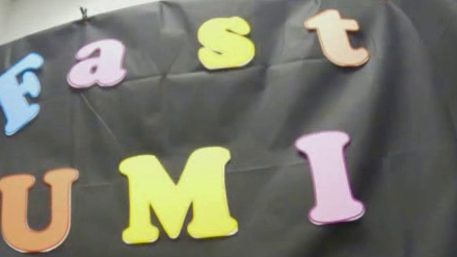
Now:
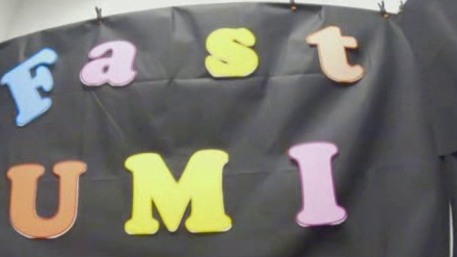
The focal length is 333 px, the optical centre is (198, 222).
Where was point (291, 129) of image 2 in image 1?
[295, 120]
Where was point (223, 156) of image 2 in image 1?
[224, 153]
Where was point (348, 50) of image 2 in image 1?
[350, 33]
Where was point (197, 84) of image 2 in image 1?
[192, 79]
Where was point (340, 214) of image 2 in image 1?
[357, 209]
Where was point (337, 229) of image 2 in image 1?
[355, 225]
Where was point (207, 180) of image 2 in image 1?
[208, 180]
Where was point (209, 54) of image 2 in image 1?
[202, 46]
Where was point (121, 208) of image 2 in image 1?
[117, 216]
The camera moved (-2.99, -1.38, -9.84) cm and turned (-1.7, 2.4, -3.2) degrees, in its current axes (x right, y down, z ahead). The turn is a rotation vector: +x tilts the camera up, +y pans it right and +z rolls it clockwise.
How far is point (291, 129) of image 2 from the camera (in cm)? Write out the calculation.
Same point in image 1: (295, 120)
Lens distortion: too large to triangulate
Depth: about 102.4 cm
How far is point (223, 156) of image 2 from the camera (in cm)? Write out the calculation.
Same point in image 1: (224, 153)
Lens distortion: too large to triangulate
Depth: about 106.4 cm
